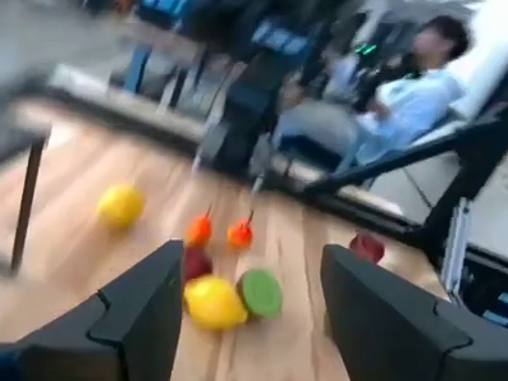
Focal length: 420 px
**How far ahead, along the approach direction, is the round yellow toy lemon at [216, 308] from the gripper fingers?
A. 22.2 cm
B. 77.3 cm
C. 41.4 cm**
A

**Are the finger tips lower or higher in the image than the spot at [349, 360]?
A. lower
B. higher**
B

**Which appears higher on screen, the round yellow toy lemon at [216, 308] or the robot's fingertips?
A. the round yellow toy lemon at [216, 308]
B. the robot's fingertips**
B

